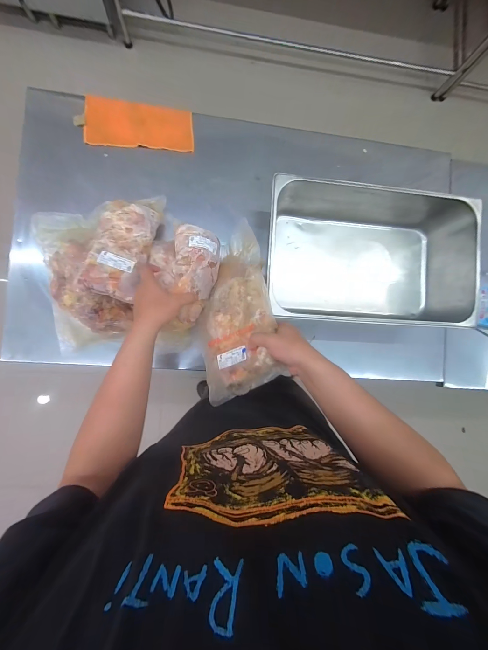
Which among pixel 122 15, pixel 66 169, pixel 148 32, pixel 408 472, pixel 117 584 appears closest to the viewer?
pixel 117 584

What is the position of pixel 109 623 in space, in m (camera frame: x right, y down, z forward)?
(-0.089, 0.199, 0.180)

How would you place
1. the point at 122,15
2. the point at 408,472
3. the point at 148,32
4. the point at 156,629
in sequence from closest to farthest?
the point at 156,629 < the point at 408,472 < the point at 122,15 < the point at 148,32

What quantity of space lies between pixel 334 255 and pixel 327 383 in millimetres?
489

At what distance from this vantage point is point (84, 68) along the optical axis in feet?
5.497

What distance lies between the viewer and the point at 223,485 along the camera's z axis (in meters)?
0.296

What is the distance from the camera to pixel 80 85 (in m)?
1.730

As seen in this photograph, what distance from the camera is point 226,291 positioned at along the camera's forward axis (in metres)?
0.568

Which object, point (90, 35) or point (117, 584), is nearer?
point (117, 584)

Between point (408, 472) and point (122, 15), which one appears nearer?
point (408, 472)

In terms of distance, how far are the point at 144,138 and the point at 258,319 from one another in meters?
0.610

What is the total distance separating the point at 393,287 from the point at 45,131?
3.339ft

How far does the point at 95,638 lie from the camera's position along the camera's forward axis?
17.4 centimetres

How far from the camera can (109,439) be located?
0.423 m

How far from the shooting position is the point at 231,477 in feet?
1.028

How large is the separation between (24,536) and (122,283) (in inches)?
16.93

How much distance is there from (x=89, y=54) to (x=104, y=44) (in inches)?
4.48

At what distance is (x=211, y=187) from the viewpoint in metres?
0.739

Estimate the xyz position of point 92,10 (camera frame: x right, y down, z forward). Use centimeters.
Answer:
(-75.3, -156.2, 134.2)

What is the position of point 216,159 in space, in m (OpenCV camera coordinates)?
(-0.073, -0.439, 0.715)

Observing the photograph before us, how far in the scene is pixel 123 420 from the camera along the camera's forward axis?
445 millimetres

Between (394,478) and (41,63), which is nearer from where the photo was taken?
(394,478)

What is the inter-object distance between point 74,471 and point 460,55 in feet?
9.264
